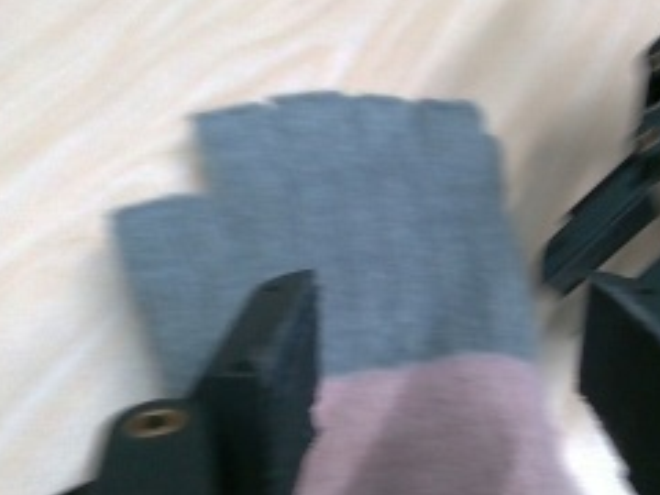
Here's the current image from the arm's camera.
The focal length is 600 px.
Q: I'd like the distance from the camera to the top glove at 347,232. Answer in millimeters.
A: It's about 183mm away.
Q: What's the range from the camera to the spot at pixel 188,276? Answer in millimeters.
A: The camera is 170mm from the spot at pixel 188,276.
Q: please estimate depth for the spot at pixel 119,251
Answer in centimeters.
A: Close to 17.0cm.
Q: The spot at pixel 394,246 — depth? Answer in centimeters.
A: It's 18.1cm away.
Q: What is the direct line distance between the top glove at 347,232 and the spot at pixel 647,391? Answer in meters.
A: Looks like 0.118m.
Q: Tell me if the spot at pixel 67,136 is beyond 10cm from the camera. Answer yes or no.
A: Yes.
